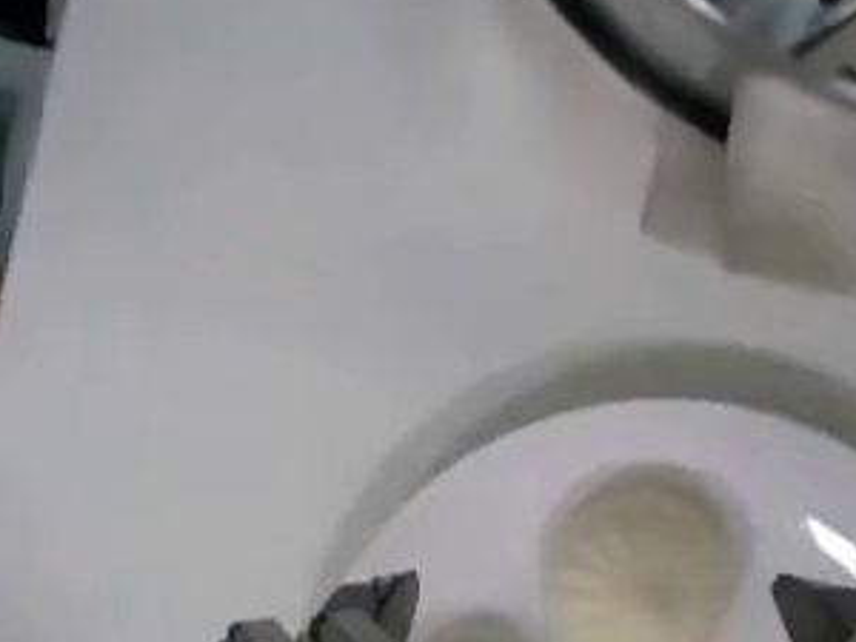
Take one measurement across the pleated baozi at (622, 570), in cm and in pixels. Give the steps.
Real size ~ 8.5 cm
Endpoints: (540, 570), (740, 570)
Size in pixels = 740 - 540 = 200 px
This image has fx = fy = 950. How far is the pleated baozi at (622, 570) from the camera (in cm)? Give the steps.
Depth = focal length * real size / size in pixels = 950 * 8.5 / 200 = 40.4 cm
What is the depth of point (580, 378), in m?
0.412
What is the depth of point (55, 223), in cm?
41.0
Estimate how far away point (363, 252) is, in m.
0.411
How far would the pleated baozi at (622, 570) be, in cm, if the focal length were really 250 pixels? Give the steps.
Depth = focal length * real size / size in pixels = 250 * 8.5 / 200 = 10.6 cm
